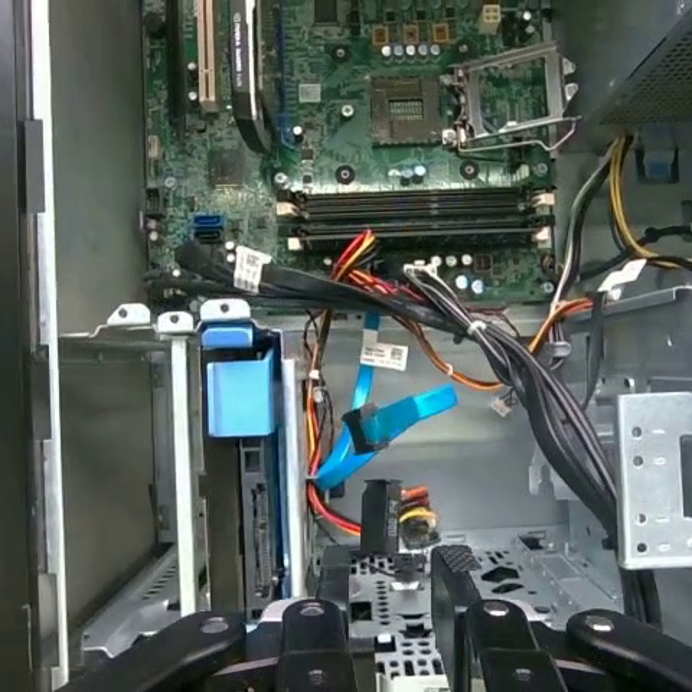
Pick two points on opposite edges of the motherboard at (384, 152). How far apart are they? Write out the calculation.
Actual size ≈ 24.4 cm
Endpoints: (147, 152), (554, 152)
Apparent size = 554 − 147 = 407 px
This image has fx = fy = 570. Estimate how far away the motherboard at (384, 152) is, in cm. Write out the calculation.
Depth = focal length × actual size / apparent size = 570 × 24.4 / 407 = 34.2 cm
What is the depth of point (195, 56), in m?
0.337
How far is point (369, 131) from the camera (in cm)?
34.5
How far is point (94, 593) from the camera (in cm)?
24.6
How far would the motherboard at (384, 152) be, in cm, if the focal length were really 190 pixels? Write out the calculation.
Depth = focal length × actual size / apparent size = 190 × 24.4 / 407 = 11.4 cm
